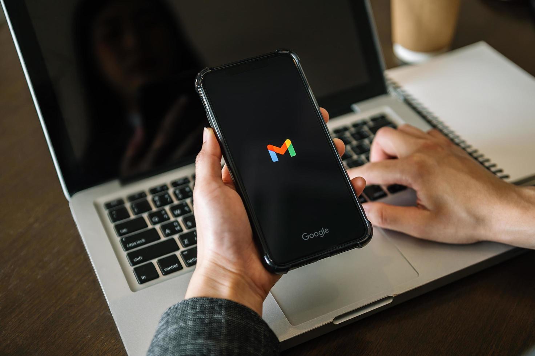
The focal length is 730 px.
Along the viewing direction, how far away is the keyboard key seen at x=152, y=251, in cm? 57.3
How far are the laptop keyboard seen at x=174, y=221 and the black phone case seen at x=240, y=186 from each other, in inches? 3.6
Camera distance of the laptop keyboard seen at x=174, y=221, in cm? 59.5
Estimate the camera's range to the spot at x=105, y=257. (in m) 0.574
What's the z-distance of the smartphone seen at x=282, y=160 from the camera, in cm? 54.2
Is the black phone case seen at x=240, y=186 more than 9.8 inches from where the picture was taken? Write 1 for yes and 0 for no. 1
